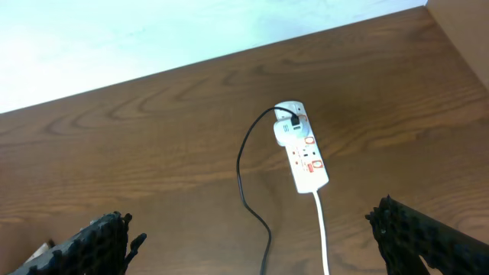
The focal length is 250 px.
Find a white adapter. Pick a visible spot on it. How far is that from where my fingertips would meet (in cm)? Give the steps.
Where the fingertips would meet: pixel (241, 227), depth ≈ 9.5 cm
White adapter: pixel (294, 136), depth ≈ 51.2 cm
Forward = object depth − fingertip depth = 51.2 − 9.5 = 41.7 cm
Right of the fingertips ≈ 10.8 cm
Down from the fingertips ≈ -3.5 cm
Straight-line distance = √(forward² + right² + down²) = √(41.7² + 10.8² + (-3.5)²) = 43.2 cm
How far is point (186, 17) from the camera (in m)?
0.58
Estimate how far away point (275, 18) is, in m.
0.62
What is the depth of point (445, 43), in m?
0.60
